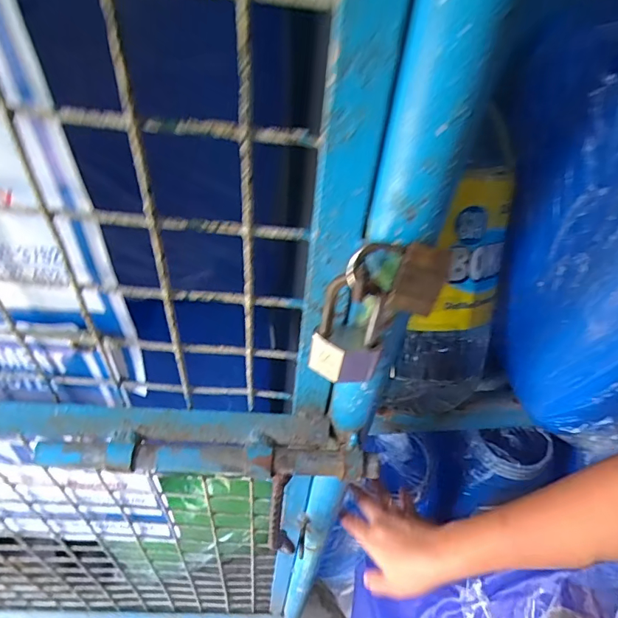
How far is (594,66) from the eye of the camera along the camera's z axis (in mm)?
385

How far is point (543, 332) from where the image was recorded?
481 mm

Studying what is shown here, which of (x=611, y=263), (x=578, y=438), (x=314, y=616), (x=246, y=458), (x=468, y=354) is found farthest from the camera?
(x=314, y=616)

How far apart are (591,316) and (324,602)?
925mm

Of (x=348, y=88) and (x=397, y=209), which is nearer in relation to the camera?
(x=348, y=88)

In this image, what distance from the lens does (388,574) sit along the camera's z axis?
463 mm

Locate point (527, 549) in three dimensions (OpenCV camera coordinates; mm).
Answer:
(190, 209, 392)

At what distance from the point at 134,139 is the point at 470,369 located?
0.558 meters

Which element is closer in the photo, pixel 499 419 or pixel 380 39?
pixel 380 39

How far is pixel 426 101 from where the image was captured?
18.1 centimetres

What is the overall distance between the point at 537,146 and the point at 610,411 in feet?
0.958

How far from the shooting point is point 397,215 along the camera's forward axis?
0.221 metres

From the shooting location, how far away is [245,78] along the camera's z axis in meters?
0.185

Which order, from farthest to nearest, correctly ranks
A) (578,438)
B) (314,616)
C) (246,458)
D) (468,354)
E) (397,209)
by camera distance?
(314,616), (468,354), (578,438), (246,458), (397,209)

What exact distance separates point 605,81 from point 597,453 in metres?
0.402

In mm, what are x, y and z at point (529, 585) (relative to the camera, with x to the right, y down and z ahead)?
(213, 266, 435)

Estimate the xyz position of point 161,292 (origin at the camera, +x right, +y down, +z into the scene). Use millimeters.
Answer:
(-91, -10, 278)

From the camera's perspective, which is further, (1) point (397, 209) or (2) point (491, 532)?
(2) point (491, 532)

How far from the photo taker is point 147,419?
0.364m

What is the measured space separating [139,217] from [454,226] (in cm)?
33.1

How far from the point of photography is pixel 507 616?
0.438 metres

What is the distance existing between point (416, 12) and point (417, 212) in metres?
0.082

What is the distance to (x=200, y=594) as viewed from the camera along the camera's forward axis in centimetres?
85.2
